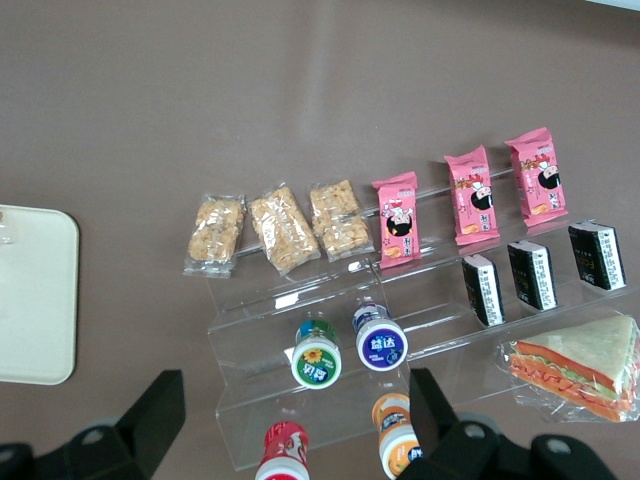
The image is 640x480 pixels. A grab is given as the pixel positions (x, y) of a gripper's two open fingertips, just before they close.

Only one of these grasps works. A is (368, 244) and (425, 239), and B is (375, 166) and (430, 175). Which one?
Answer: A

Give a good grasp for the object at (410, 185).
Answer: [[367, 217], [421, 225]]

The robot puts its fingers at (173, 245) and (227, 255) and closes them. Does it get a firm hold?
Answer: No

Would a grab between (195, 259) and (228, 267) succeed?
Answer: No

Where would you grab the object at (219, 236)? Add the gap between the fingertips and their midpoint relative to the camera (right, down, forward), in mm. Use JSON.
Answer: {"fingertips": [[187, 230], [245, 241]], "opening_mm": 84, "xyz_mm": [-153, -7, 549]}

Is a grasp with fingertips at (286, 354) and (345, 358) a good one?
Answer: Yes

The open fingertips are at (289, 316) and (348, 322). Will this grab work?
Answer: No

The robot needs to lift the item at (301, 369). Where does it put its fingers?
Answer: [[284, 355], [347, 355]]

